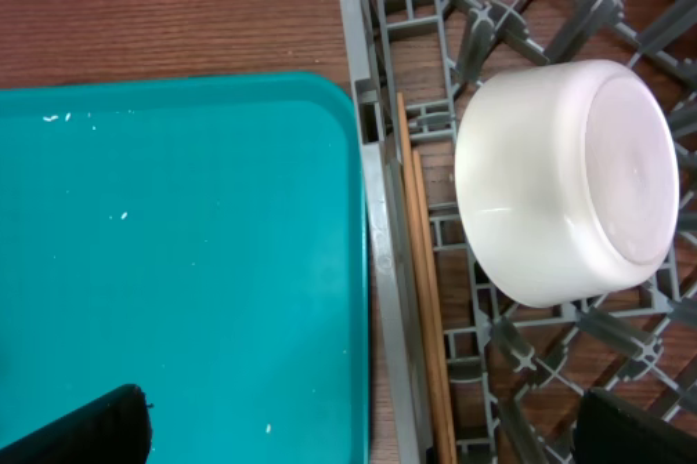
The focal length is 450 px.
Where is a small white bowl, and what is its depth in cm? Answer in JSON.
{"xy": [566, 171], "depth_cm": 16.8}
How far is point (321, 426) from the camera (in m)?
0.311
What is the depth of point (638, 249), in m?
0.185
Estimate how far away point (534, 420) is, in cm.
28.8
